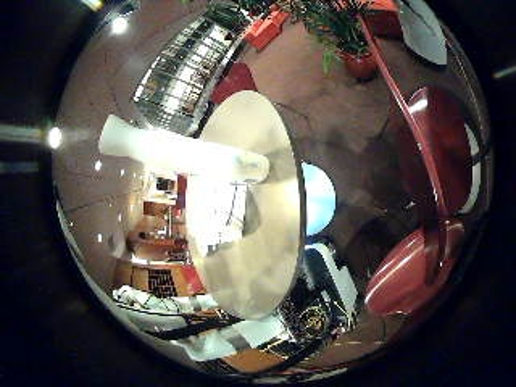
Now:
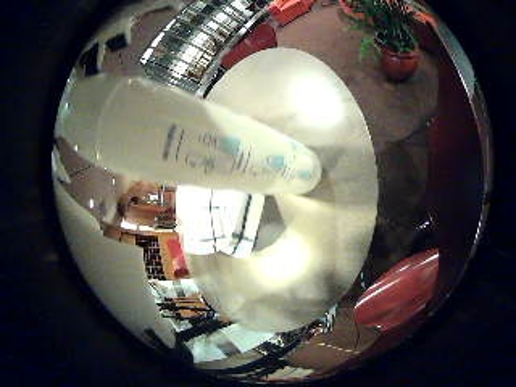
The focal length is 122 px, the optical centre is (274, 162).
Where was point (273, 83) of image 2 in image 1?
[244, 121]
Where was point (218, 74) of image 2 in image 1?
[209, 107]
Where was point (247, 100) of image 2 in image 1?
[230, 135]
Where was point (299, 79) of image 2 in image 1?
[257, 117]
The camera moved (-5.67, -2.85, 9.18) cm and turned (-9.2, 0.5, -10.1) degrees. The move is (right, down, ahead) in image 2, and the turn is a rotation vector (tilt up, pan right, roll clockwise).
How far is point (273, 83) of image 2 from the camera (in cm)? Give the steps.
Same point in image 1: (244, 121)
Lens distortion: too large to triangulate
Depth ≈ 19.7 cm
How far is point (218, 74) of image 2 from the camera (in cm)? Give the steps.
Same point in image 1: (209, 107)
Lens distortion: too large to triangulate
Depth ≈ 321.2 cm
